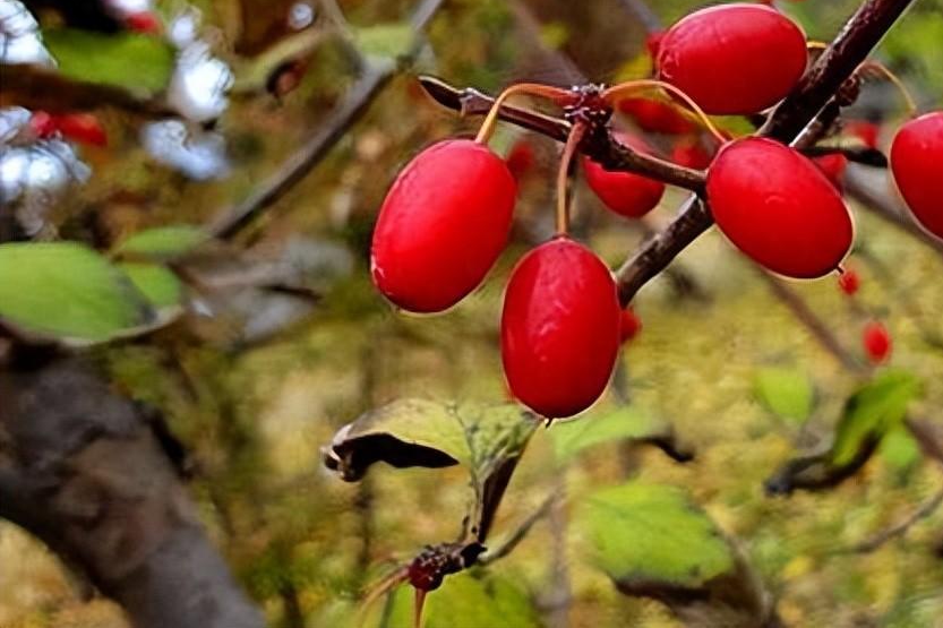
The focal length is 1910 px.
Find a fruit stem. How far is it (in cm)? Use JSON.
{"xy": [670, 91], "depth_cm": 17.4}
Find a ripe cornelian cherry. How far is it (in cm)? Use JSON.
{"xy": [560, 328], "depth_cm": 16.0}
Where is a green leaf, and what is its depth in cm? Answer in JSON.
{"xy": [653, 536], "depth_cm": 23.5}
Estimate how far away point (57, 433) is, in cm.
27.3
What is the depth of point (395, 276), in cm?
16.0
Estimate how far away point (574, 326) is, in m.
0.160
